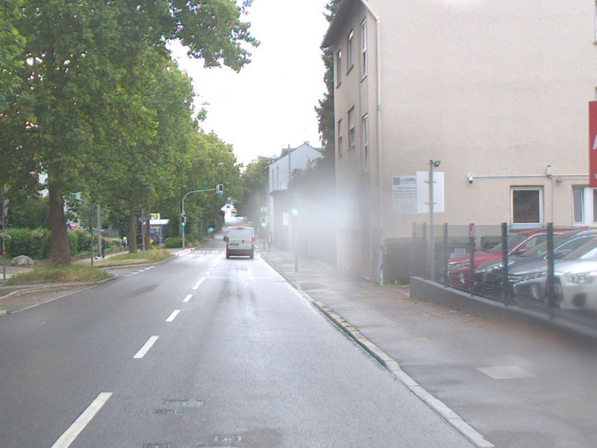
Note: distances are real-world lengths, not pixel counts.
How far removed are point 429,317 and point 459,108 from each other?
1594 centimetres

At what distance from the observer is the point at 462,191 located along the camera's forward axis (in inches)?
1316

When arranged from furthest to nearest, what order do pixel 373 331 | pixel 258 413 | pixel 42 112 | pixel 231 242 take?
pixel 231 242
pixel 42 112
pixel 373 331
pixel 258 413

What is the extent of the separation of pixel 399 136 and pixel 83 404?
24751 mm

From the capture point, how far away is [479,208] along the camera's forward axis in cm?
3347

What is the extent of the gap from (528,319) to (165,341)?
18.1 ft

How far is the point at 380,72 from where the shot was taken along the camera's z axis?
33231mm

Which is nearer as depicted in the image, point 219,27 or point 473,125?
point 473,125

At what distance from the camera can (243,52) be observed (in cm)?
4109

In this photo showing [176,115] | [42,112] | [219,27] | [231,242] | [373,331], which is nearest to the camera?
[373,331]

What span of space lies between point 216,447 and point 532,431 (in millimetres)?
2575

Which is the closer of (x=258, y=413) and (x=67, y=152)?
(x=258, y=413)

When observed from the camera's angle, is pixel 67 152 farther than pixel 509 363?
Yes

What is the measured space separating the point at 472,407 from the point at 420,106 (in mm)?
24470

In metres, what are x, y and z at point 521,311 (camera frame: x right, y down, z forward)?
(3.50, 1.31, 15.93)

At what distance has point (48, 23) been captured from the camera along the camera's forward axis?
3382cm

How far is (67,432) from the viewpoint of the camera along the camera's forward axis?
8.08 m

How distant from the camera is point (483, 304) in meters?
18.2

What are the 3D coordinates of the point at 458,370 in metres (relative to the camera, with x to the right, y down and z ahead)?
(1.90, 1.66, 11.96)

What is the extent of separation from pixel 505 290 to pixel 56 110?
20.1 m

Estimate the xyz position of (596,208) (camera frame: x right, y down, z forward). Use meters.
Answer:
(10.04, -0.49, 34.28)

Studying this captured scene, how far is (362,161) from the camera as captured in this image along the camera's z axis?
35.9m

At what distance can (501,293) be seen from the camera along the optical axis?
684 inches
